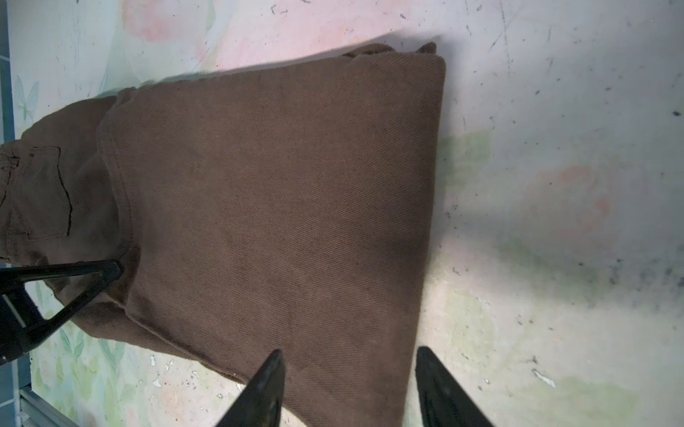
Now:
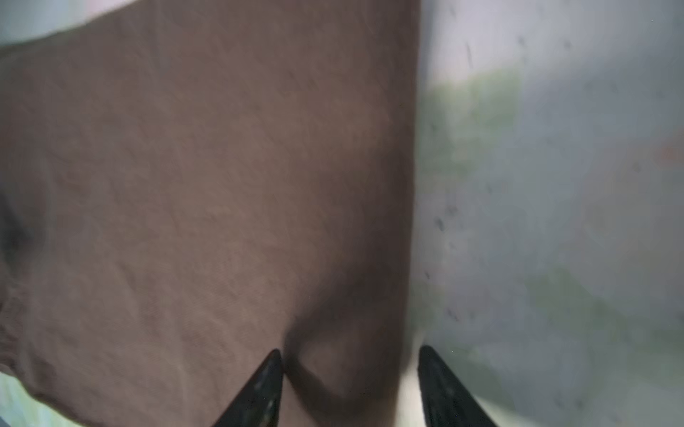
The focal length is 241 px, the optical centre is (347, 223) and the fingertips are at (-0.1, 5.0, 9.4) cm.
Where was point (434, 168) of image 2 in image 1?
[445, 182]
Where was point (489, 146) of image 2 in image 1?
[475, 171]
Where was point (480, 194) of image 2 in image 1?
[471, 197]
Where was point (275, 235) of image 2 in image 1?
[348, 212]
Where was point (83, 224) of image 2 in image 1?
[201, 200]
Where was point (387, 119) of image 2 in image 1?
[424, 152]
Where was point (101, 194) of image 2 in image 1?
[218, 181]
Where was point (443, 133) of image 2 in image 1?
[449, 163]
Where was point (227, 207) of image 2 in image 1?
[314, 195]
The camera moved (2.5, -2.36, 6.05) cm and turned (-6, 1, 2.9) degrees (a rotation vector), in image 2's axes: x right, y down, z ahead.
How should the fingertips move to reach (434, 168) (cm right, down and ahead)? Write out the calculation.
In image 1: (445, 182)
Lens distortion: small
Corrected for the turn = (445, 182) rotated by (6, -1, -2.9) degrees = (440, 151)
Parallax in y = 151 - 168 = -17 px
Pixels from centre = 151 - 223 = -72 px
Depth = (focal length * move down - pixels from centre * move ahead) / parallax = (241 * (-2.36) - (-72) * 6.05) / (-17) = (-568.76 - (-435.6)) / (-17) = -133.16 / (-17) = 7.8 cm
Right of the camera = (x - centre x) * depth / focal length = (434 - 347) * 7.8 / 241 = 2.8 cm
Down from the camera = (y - centre y) * depth / focal length = (168 - 223) * 7.8 / 241 = -1.8 cm
From the fingertips = (right, down, depth) - fingertips = (2.8, -1.8, 7.8) - (-0.1, 5.0, 9.4) = (2.9, -6.8, -1.6) cm
Between the fingers? no
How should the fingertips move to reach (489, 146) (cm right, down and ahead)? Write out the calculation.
In image 1: (475, 171)
Lens distortion: small
Corrected for the turn = (475, 171) rotated by (6, -1, -2.9) degrees = (470, 138)
Parallax in x = 470 - 489 = -19 px
Pixels from centre = 470 - 347 = 123 px
Depth = (focal length * move right - pixels from centre * move ahead) / parallax = (241 * 2.5 - 123 * 6.05) / (-19) = (602.5 - 744.15) / (-19) = -141.65 / (-19) = 7.5 cm
Right of the camera ≈ 4.4 cm
Down from the camera ≈ -2.2 cm
From the fingertips = (right, down, depth) - fingertips = (4.4, -2.2, 7.5) - (-0.1, 5.0, 9.4) = (4.5, -7.2, -1.9) cm
Between the fingers? no
